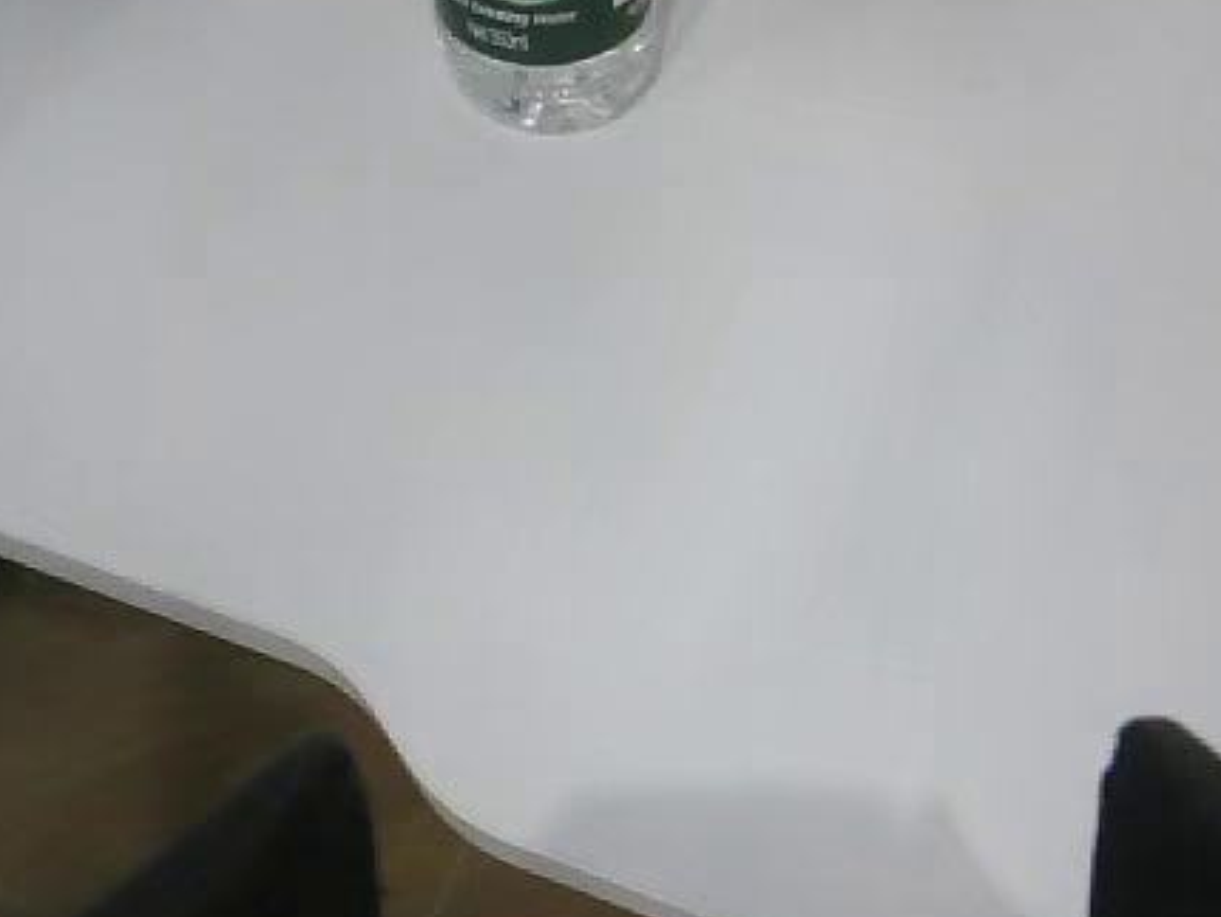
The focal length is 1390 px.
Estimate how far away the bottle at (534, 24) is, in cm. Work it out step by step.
Actual size ≈ 5.7 cm
Opposite edges: (435, 24), (663, 24)
Size in the image = 663 - 435 = 228 px
Distance = focal length · actual size / size in the image = 1390 · 5.7 / 228 = 34.8 cm
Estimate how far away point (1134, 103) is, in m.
0.36
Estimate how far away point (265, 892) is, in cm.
9.5
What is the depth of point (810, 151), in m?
0.35
